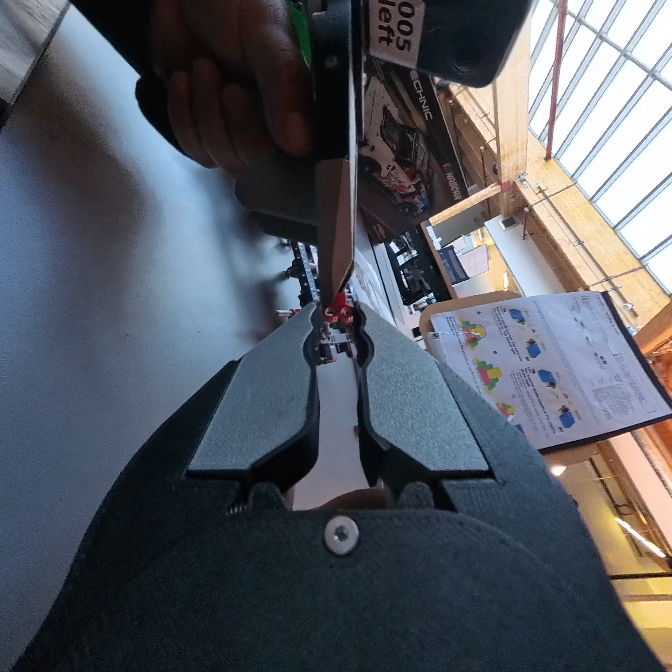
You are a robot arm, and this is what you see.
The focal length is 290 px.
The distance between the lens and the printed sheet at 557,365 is 22.0 inches.
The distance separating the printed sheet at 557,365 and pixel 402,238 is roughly 100.7 inches.
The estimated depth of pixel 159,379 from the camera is 5.6 inches.
